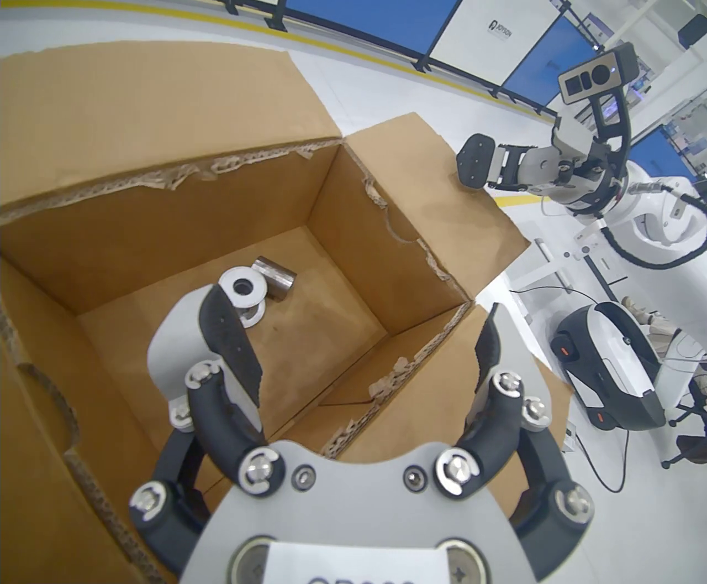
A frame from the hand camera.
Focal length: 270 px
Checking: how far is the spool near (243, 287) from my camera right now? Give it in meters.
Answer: about 0.290 meters
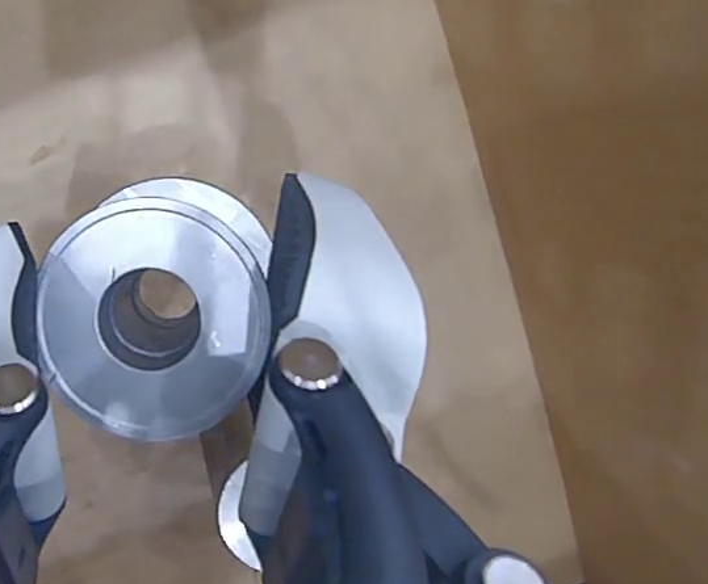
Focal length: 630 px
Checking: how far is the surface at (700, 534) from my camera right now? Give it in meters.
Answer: about 0.193 meters
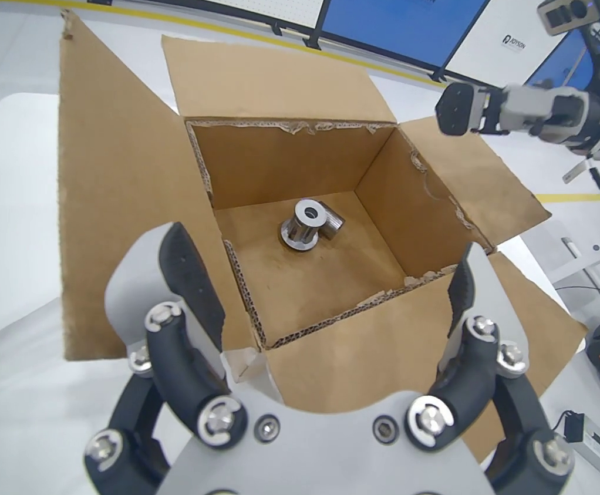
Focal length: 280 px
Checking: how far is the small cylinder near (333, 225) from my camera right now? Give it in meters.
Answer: about 0.421 meters
